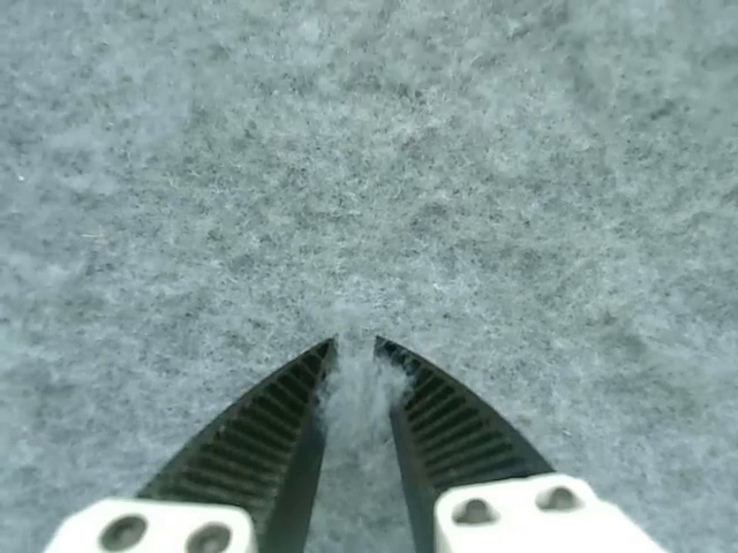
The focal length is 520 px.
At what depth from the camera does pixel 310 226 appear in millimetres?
138

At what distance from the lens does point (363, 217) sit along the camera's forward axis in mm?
137

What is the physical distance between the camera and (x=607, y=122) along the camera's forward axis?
0.14m

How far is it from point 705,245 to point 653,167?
24 mm

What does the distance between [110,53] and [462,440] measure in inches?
5.31

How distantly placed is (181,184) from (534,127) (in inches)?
3.72

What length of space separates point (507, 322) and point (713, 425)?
0.186 feet

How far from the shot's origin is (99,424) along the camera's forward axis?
0.448 ft

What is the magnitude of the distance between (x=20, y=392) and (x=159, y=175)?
6.8cm

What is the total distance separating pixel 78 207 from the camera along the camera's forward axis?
0.14 meters

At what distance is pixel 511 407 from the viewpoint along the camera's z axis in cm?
13.1

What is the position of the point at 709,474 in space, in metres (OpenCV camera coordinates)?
(0.085, 0.049, 0.130)

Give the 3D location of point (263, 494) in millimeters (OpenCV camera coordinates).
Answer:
(-17, 36, 85)

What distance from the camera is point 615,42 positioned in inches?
5.39

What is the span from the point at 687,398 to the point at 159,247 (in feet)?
0.46

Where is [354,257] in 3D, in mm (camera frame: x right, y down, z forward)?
(-4, -5, 137)

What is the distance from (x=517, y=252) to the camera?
13.5 centimetres

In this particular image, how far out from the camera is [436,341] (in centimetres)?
13.4
